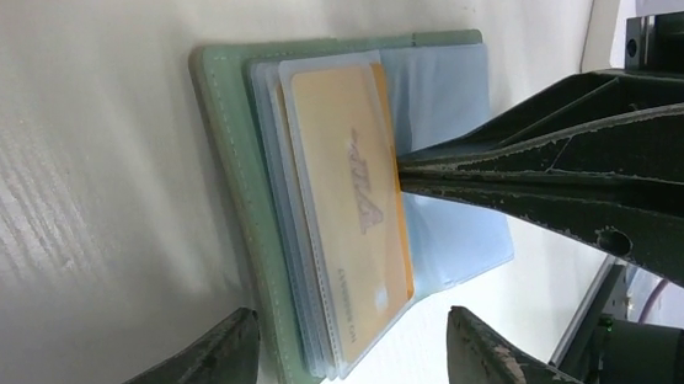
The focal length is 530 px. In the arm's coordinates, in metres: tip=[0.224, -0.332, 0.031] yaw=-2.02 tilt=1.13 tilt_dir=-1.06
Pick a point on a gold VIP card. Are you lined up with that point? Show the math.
Gold VIP card: pixel (343, 122)
Spot straight below the gripper: (319, 314)
Offset right in the picture: about 0.008 m
Offset up in the picture: about 0.057 m
Picture right, in the arm's axes = (cos(yaw), sin(yaw)) = (cos(-2.02), sin(-2.02)) = (-0.434, -0.901)
Picture up, in the arm's axes = (-sin(yaw), cos(yaw)) = (0.901, -0.434)
Move = offset right * picture right + offset up * picture up = 0.008 * (-0.434, -0.901) + 0.057 * (0.901, -0.434) = (0.048, -0.032) m
New position = tip + move = (0.224, -0.332) + (0.048, -0.032) = (0.272, -0.364) m
Length of the move = sqrt(0.048^2 + (-0.032)^2) = 0.058 m
Lined up (within 0.02 m)? 0.058 >= 0.02, so no
